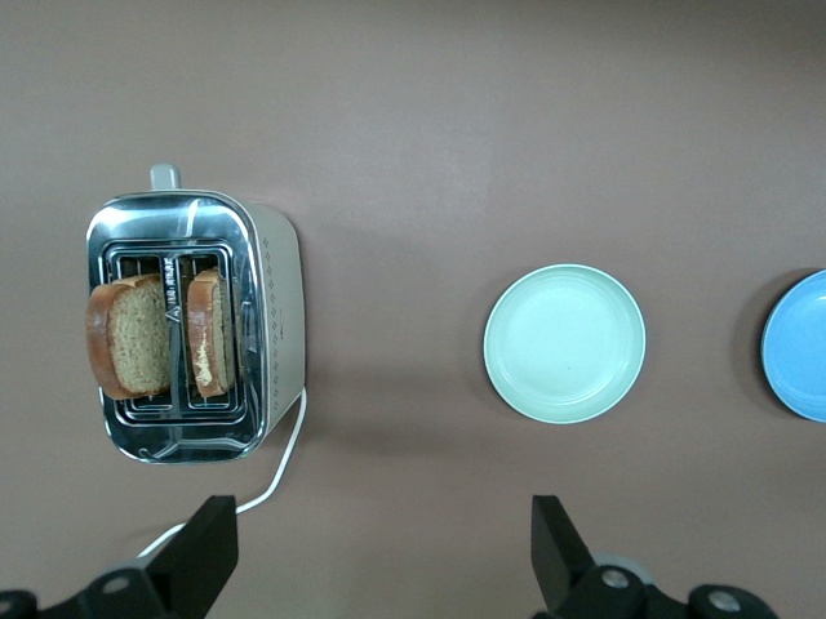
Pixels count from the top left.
Query: What side-to-side motion aligns the claw with the toaster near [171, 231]? No need to be exact.
Result: left: 20 cm
Query: How far from the tips of my gripper is the bread slice near [127, 335]? No need to be exact.
Result: approx. 35 cm
Query: Is it an upward or downward move in the gripper's image to point at the toaster?
Result: up
Query: how far till the fingertips are even with the toaster
No need to be exact.
Result: approx. 28 cm
